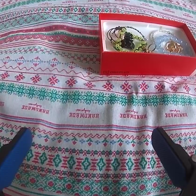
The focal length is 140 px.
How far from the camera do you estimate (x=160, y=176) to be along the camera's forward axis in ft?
0.516

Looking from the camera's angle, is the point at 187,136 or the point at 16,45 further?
the point at 16,45

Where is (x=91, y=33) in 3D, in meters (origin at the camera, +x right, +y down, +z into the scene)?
(-0.013, -0.131, 0.269)

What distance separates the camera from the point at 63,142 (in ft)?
0.570

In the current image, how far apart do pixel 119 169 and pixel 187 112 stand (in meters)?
0.140

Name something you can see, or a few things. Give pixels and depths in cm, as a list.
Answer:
- bedspread (50, 86): 20.7 cm

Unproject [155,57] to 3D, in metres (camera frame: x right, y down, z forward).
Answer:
(0.084, -0.058, 0.191)

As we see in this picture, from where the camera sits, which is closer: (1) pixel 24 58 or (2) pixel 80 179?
(2) pixel 80 179

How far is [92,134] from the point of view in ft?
0.594

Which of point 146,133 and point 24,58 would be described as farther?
point 24,58

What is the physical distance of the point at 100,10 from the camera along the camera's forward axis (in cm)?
28.3

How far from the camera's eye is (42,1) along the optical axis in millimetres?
322

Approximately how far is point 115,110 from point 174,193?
0.149m

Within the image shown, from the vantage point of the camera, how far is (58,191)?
142 millimetres

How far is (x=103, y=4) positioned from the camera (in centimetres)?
30.7

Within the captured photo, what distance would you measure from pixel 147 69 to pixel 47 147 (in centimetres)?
18.9

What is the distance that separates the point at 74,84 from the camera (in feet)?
0.698

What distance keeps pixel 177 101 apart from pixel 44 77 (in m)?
0.218
